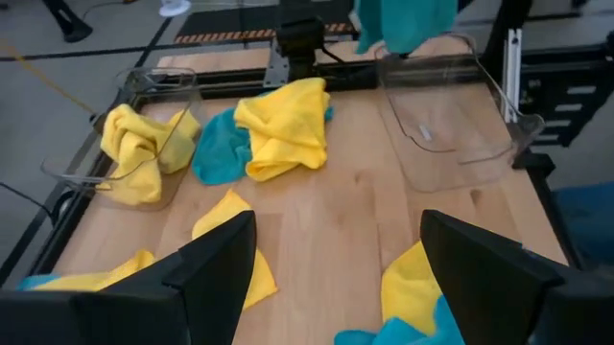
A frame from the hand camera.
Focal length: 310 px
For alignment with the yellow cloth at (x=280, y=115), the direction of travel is left.
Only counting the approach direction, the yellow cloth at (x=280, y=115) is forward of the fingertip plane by 0.431 m.
